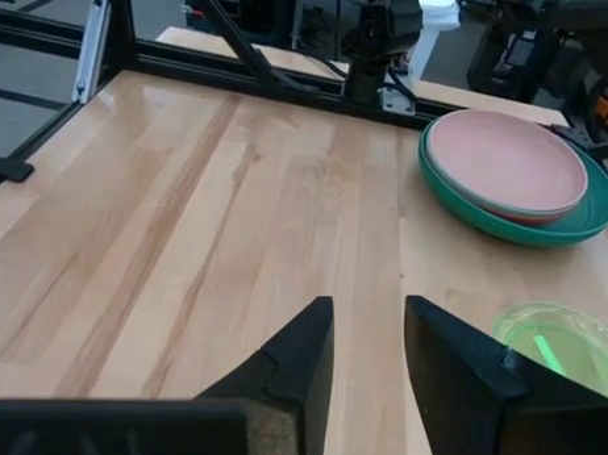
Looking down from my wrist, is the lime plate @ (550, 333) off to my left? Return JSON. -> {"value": false}
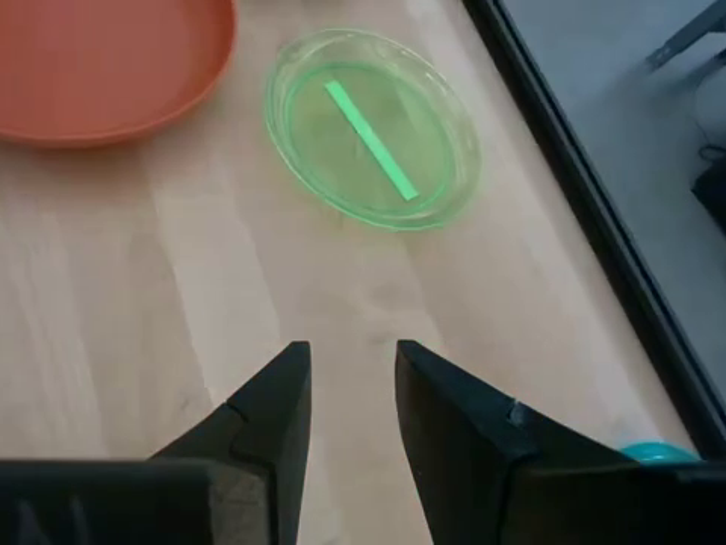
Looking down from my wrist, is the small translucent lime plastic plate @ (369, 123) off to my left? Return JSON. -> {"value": false}
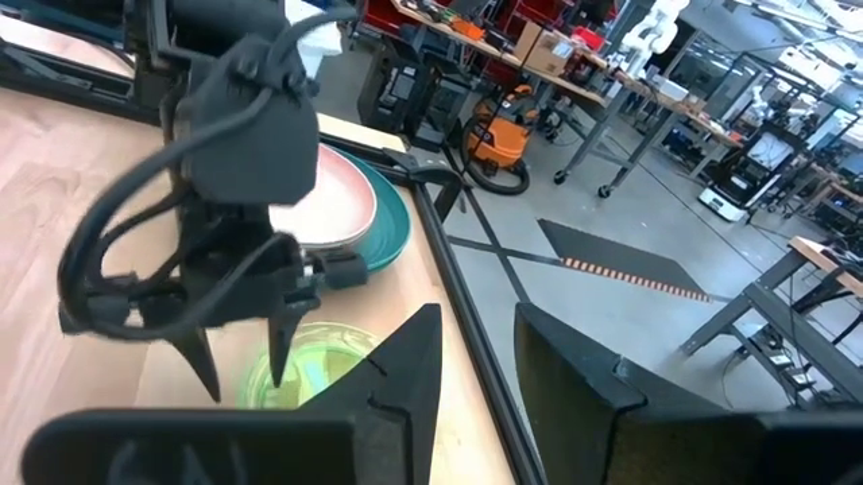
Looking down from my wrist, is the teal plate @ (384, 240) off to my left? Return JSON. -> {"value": true}
